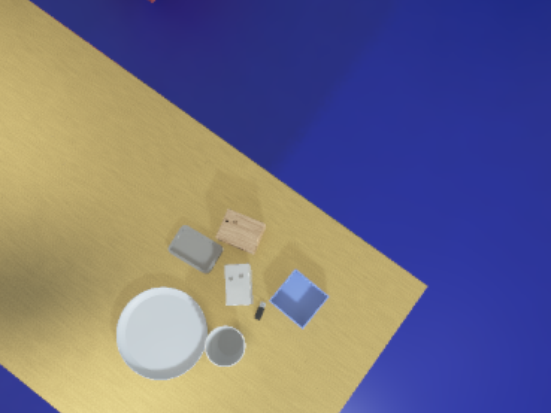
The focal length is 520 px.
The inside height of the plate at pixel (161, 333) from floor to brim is 1.6 centimetres.
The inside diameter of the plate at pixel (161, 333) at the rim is 19.9 centimetres.
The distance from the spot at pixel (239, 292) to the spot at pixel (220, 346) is 14.5 centimetres.
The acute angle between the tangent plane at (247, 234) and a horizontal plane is 0°.
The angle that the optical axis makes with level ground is 79°.
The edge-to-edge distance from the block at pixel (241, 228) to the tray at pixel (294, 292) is 9.4 centimetres.
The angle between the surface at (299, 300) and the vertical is 90°.
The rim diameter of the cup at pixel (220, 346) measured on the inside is 8.0 centimetres.
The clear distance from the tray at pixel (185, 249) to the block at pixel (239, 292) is 2.9 centimetres.
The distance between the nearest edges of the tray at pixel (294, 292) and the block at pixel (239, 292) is 3.7 centimetres.
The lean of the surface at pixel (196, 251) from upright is 90°.
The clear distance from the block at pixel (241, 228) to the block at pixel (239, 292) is 2.6 centimetres.
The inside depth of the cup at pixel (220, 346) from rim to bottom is 8.6 centimetres.
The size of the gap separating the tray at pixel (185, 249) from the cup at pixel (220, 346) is 13.1 centimetres.
